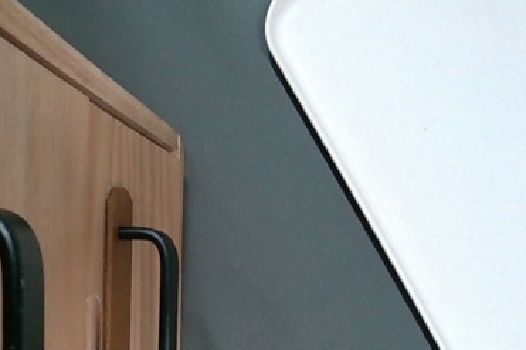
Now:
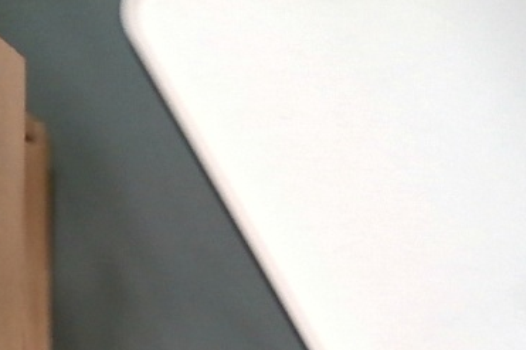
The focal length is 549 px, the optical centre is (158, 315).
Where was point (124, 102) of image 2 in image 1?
[260, 115]
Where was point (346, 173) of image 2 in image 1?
[488, 185]
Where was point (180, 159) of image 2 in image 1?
[316, 170]
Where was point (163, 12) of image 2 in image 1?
[303, 27]
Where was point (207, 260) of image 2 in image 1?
[340, 267]
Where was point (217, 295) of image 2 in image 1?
[349, 302]
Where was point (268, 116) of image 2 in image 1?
[408, 128]
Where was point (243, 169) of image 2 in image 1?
[380, 180]
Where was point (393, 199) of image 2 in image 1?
out of view
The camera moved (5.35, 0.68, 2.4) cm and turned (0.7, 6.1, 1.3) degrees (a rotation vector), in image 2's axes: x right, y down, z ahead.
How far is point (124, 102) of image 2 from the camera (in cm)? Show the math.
In image 1: (260, 115)
Lens distortion: small
Corrected for the turn = (260, 115) rotated by (-0.7, -6.1, -1.3) degrees = (196, 124)
Shift in x = 196 - 124 = 72 px
Pixels from centre = 196 - 158 = 38 px
Depth = (focal length · move right - pixels from centre · move ahead) / shift = (549 · 5.35 - 38 · 2.4) / 72 = (2937.15 - 91.2) / 72 = 2845.95 / 72 = 39.5 cm
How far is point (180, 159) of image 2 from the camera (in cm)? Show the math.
In image 1: (316, 170)
Lens distortion: small
Corrected for the turn = (316, 170) rotated by (-0.7, -6.1, -1.3) degrees = (251, 178)
Shift in x = 251 - 180 = 71 px
Pixels from centre = 251 - 158 = 93 px
Depth = (focal length · move right - pixels from centre · move ahead) / shift = (549 · 5.35 - 93 · 2.4) / 71 = (2937.15 - 223.2) / 71 = 2713.95 / 71 = 38.2 cm
